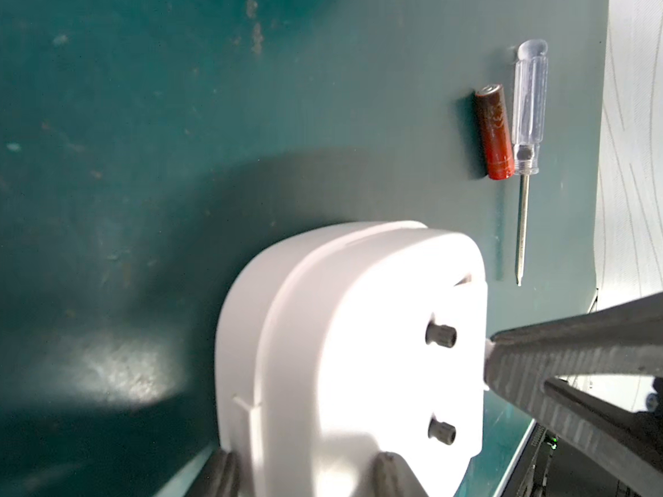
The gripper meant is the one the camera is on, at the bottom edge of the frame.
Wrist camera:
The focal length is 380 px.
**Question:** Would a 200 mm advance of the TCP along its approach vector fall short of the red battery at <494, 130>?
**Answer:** no

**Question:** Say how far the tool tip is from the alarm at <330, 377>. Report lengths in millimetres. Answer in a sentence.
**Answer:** The distance separating the alarm at <330, 377> from the fingertips is 34 mm.

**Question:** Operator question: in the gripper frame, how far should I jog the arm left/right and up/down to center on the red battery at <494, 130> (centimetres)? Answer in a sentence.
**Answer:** The sideways and vertical offset from the gripper's axis to the red battery at <494, 130> is 9.7 cm right and 5.3 cm up.

